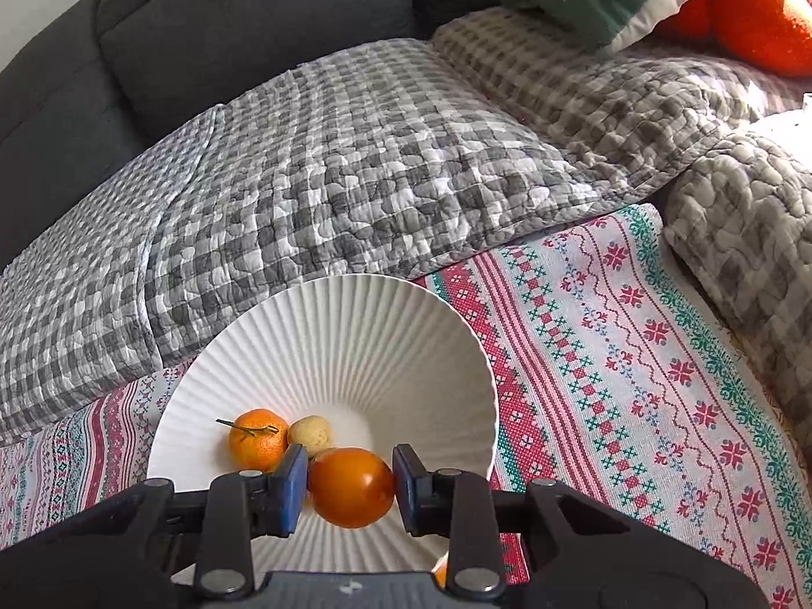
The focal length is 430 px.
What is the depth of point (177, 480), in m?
0.244
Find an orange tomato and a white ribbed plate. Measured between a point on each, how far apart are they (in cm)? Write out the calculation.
Orange tomato: at (351, 485), depth ≈ 13.0 cm
White ribbed plate: at (373, 354), depth ≈ 24.9 cm
Offset across the image ≈ 4.3 cm
Depth offset = 24.9 − 13.0 = 11.9 cm
Straight-line distance = √(offset across the image² + depth offset²) = √(4.3² + 11.9²) = 12.7 cm
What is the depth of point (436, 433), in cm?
20.2
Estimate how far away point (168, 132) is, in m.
0.676
